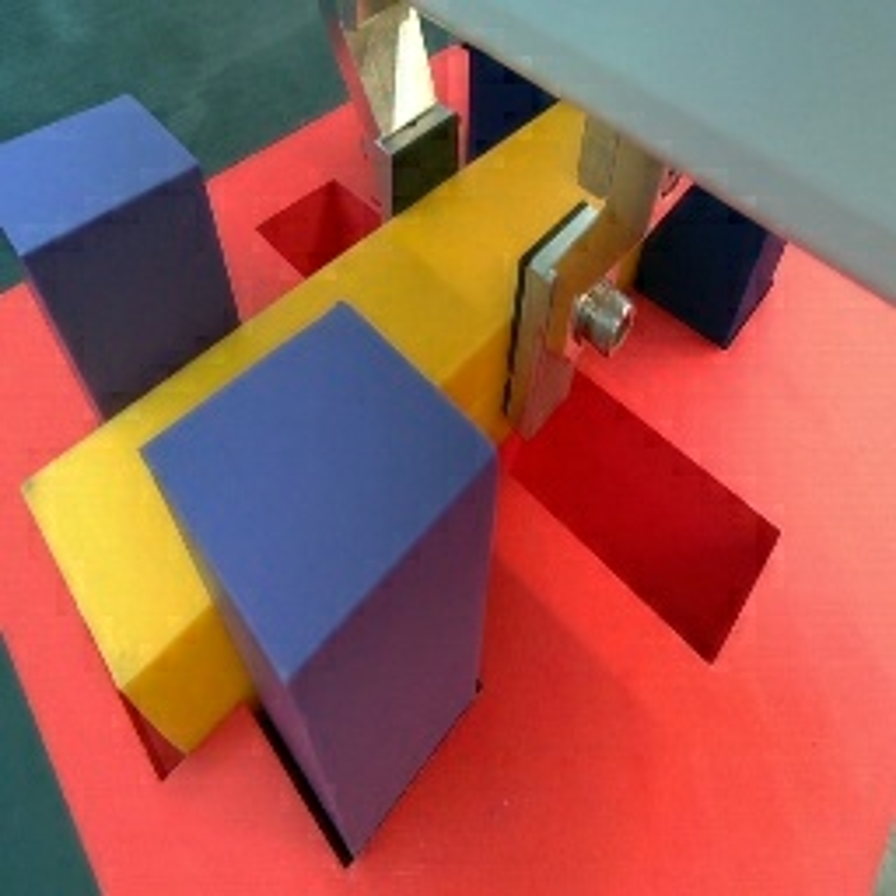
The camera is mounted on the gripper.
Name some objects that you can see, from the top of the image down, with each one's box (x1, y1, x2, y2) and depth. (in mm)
1. blue block: [469, 46, 556, 161]; 173 mm
2. blue block: [0, 98, 238, 416]; 92 mm
3. red board: [0, 112, 896, 896]; 100 mm
4. blue block: [637, 186, 784, 346]; 146 mm
5. blue block: [144, 304, 497, 854]; 57 mm

